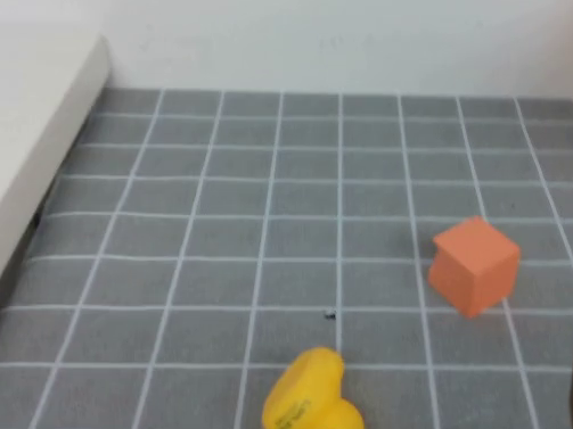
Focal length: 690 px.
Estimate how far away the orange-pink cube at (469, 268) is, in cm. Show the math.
True span ≈ 5.1 cm
Endpoints: (443, 296), (503, 233)
Span in the image = √((503 - 443)² + (296 - 233)²) = 87 px
Distance = focal length · true span / span in the image = 690 · 5.1 / 87 = 40.4 cm
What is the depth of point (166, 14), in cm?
54.1
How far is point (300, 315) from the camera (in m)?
0.400
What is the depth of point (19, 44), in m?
0.544
